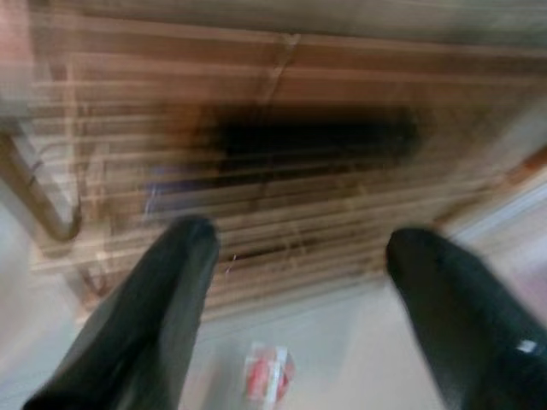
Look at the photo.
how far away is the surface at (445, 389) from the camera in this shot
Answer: 7.5 cm
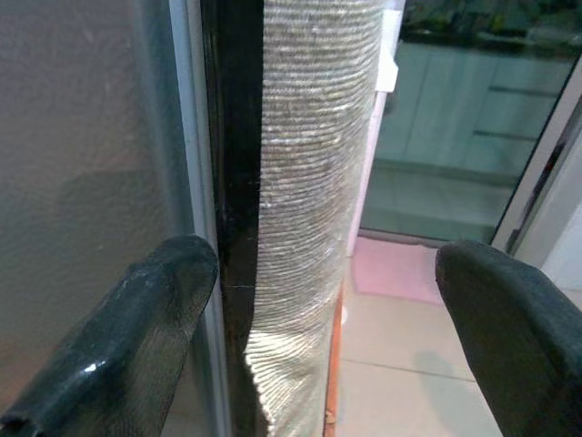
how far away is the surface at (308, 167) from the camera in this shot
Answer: 10.2 cm
